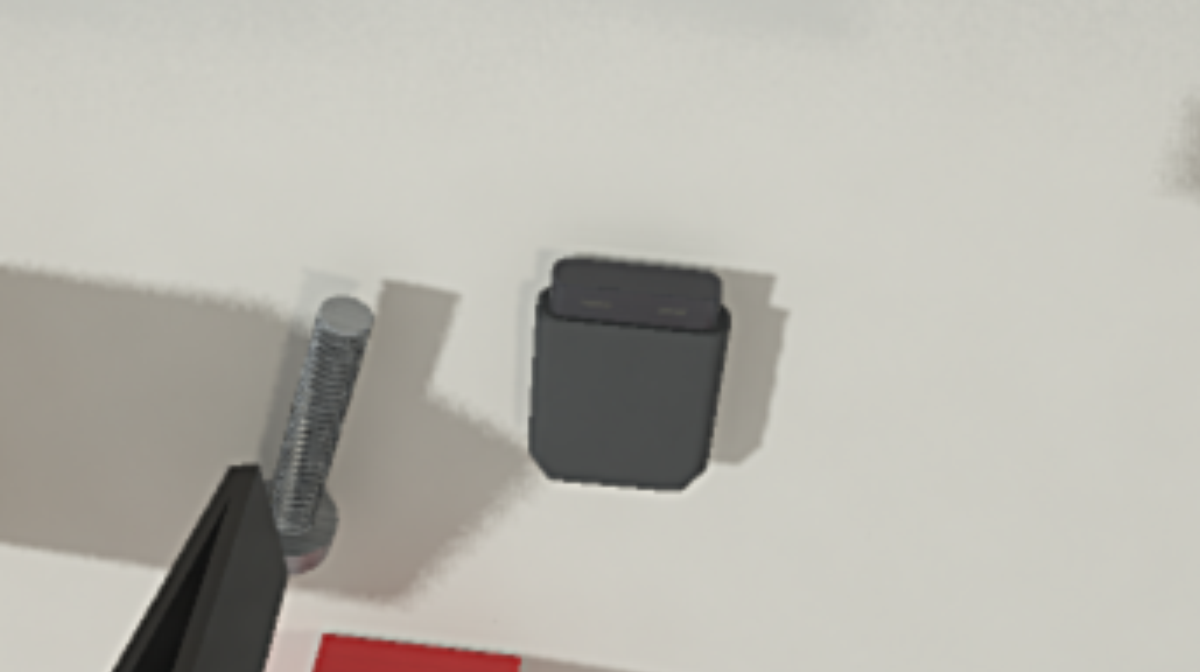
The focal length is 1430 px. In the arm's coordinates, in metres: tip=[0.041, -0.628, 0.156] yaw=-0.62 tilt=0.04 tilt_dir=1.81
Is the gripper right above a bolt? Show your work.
Bolt: at (316, 432)
Where the gripper would land: (768, 49)
Error right in the picture ~ -0.080 m
Error up in the picture ~ -0.074 m
Picture right, in the arm's axes = (cos(yaw), sin(yaw)) = (cos(-0.62), sin(-0.62)) = (0.814, -0.581)
Picture up, in the arm's axes = (-sin(yaw), cos(yaw)) = (0.581, 0.814)
Move = error right * picture right + error up * picture up = -0.080 * (0.814, -0.581) + (-0.074) * (0.581, 0.814) = (-0.108, -0.014) m
Goal = tip + move = (0.041, -0.628) + (-0.108, -0.014) = (-0.067, -0.642) m
Distance to move = sqrt((-0.108)**2 + (-0.014)**2) = 0.109 m
Lined up (within 0.02 m)? 0.109 >= 0.02, so no
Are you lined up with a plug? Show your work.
Plug: at (627, 372)
Where the gripper would land: (768, 49)
Error right in the picture ~ -0.023 m
Error up in the picture ~ -0.061 m
Picture right, in the arm's axes = (cos(yaw), sin(yaw)) = (cos(-0.62), sin(-0.62)) = (0.814, -0.581)
Picture up, in the arm's axes = (-sin(yaw), cos(yaw)) = (0.581, 0.814)
Move = error right * picture right + error up * picture up = -0.023 * (0.814, -0.581) + (-0.061) * (0.581, 0.814) = (-0.054, -0.036) m
Goal = tip + move = (0.041, -0.628) + (-0.054, -0.036) = (-0.013, -0.664) m
Distance to move = sqrt((-0.054)**2 + (-0.036)**2) = 0.065 m
Lined up (within 0.02 m)? 0.065 >= 0.02, so no
